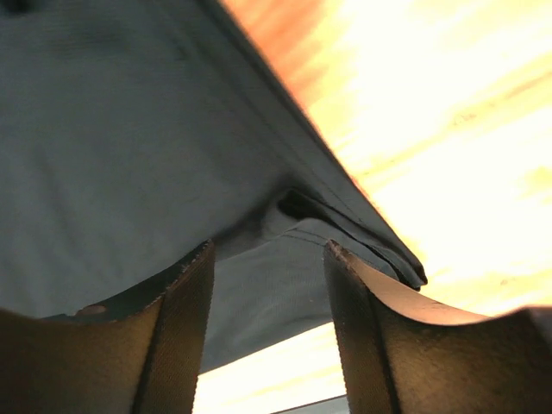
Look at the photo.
Query: Camera-to-point at (295, 366) range in mm?
Result: 306 millimeters.
Query: i need the depth for the point at (482, 84)
(in mm)
Result: 134 millimeters.
Query: I want to know how far the point at (169, 312) is from the camera. (in mm)
Result: 86 millimeters.
Query: How long would a straight line from the point at (174, 22) to the point at (482, 84) be in mm?
Result: 123 millimeters.
Query: Depth order question: does the point at (174, 22) come after the point at (244, 397) going away from the camera?
Result: No.
